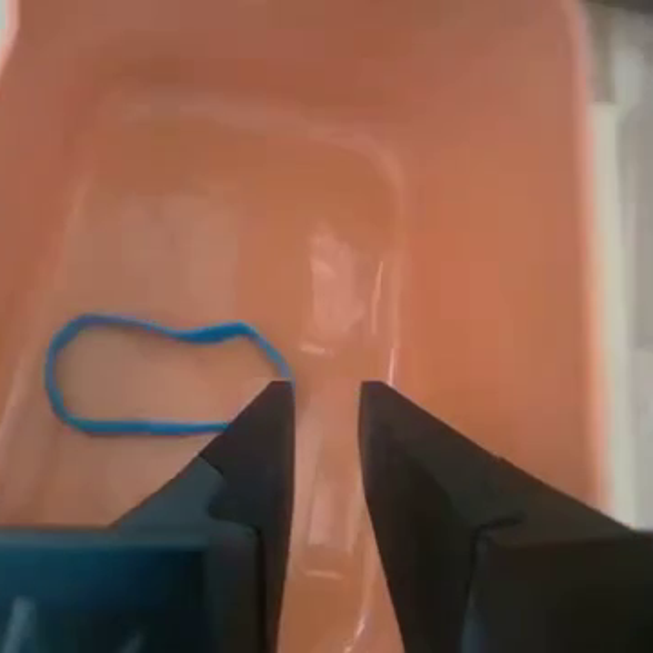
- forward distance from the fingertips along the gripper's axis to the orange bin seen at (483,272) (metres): 0.06
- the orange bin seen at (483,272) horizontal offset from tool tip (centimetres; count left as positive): -5
